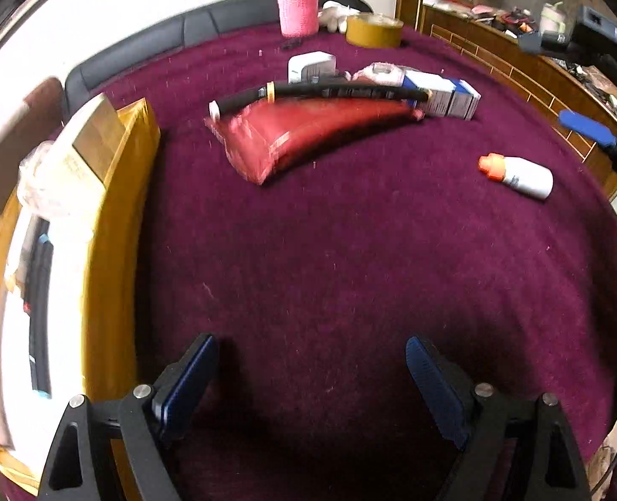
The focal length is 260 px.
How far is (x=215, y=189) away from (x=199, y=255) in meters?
0.06

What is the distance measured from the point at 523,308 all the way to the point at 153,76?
65.7 cm

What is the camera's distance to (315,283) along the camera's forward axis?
14.2 centimetres

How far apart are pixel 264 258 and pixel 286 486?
12.6cm

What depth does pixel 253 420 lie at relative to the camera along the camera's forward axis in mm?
105

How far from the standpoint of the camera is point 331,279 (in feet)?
0.47

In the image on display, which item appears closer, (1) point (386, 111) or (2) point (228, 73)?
(1) point (386, 111)

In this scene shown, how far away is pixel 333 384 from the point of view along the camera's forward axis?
114 millimetres

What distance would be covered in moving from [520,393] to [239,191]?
22.9 centimetres

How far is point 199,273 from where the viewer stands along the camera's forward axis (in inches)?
5.78

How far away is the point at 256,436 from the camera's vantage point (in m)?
0.10

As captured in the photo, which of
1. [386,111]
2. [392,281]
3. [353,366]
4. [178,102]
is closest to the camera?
[353,366]

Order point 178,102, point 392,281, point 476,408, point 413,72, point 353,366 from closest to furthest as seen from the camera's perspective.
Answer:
point 476,408 < point 353,366 < point 392,281 < point 413,72 < point 178,102

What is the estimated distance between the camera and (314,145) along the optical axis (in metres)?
0.19

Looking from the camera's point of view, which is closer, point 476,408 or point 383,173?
point 476,408

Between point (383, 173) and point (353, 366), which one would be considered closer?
point (353, 366)

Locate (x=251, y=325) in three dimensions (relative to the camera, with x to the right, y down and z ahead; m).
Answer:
(-0.030, 0.039, 0.130)

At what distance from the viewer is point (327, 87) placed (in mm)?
185

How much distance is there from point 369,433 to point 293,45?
534 millimetres

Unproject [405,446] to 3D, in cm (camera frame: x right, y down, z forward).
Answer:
(4.7, 9.5, 9.4)

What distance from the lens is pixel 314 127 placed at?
182 millimetres

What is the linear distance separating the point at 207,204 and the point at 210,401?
129 millimetres

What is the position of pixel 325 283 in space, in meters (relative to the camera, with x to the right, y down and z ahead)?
(0.009, 0.018, 0.142)
